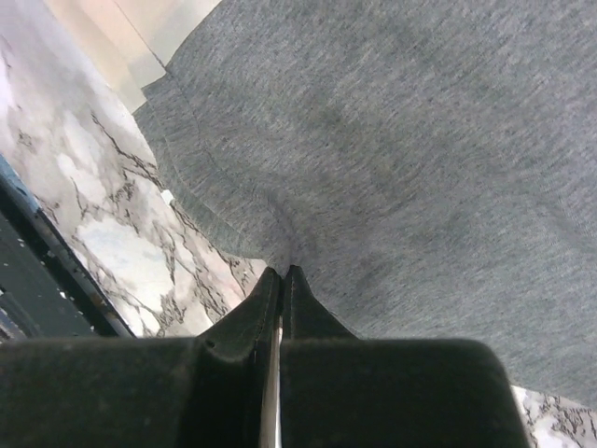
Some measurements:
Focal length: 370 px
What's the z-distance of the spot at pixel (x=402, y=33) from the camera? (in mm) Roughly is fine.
109
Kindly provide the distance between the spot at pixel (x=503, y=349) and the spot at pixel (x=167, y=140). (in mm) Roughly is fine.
159
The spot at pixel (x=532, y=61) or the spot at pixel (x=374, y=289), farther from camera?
spot at pixel (x=374, y=289)
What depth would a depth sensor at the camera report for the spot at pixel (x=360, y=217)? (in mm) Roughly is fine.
140
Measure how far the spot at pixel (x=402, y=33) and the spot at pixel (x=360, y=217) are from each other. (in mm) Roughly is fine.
63
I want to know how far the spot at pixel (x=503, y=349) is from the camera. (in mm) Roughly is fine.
148
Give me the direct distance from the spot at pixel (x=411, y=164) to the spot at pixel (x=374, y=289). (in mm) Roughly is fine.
54
